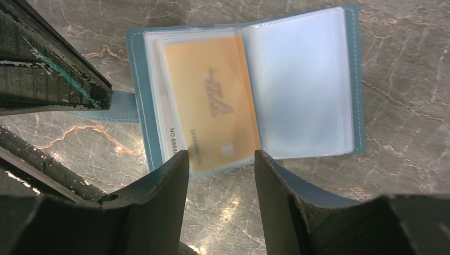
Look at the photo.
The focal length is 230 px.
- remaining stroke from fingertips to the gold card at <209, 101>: 0.031 meters
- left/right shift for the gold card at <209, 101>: Left by 0.008 meters
